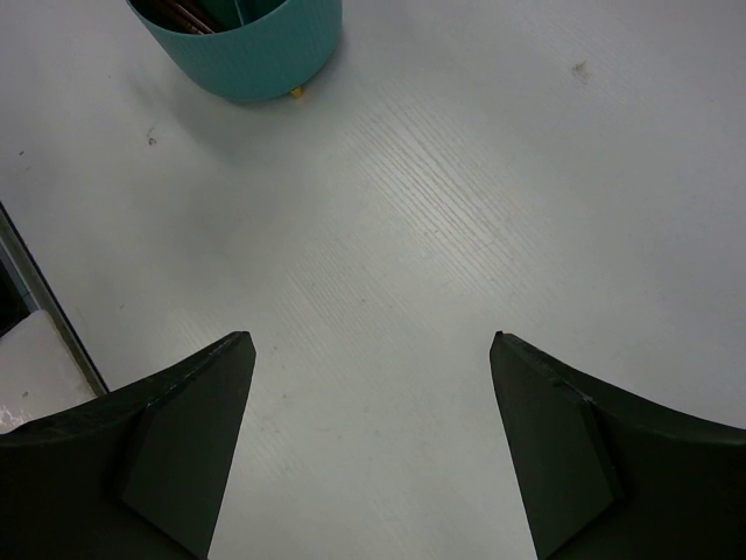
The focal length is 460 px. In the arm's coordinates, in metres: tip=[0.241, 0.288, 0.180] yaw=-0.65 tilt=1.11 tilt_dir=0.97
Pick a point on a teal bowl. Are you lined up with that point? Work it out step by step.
Teal bowl: pixel (258, 61)
Spot straight below the gripper: (402, 371)
Gap right in the picture ≈ -0.093 m
Gap up in the picture ≈ 0.215 m
Picture right, in the arm's axes = (cos(yaw), sin(yaw)) = (cos(-0.65), sin(-0.65)) = (0.796, -0.605)
Picture up, in the arm's axes = (-sin(yaw), cos(yaw)) = (0.605, 0.796)
Move = gap right × picture right + gap up × picture up = -0.093 × (0.796, -0.605) + 0.215 × (0.605, 0.796) = (0.056, 0.227) m
Goal = tip + move = (0.241, 0.288) + (0.056, 0.227) = (0.297, 0.515) m
Length of the move = √(0.056² + 0.227²) = 0.234 m
Lined up (within 0.02 m)? 0.234 ≥ 0.02, so no
